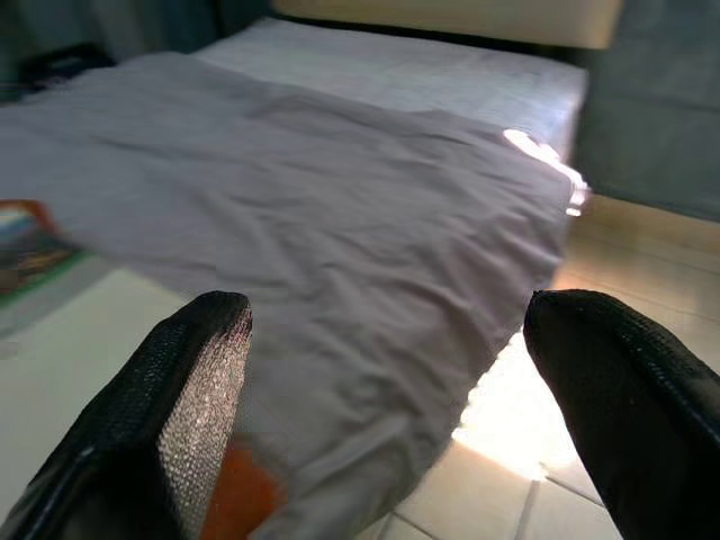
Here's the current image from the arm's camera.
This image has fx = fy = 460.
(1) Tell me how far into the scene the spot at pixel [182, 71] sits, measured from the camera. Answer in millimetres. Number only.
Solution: 1039
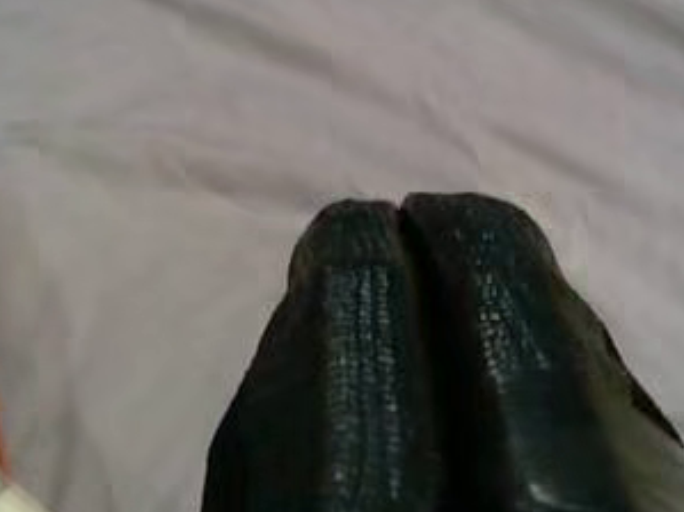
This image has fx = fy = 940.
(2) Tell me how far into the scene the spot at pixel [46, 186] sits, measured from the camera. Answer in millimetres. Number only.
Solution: 525
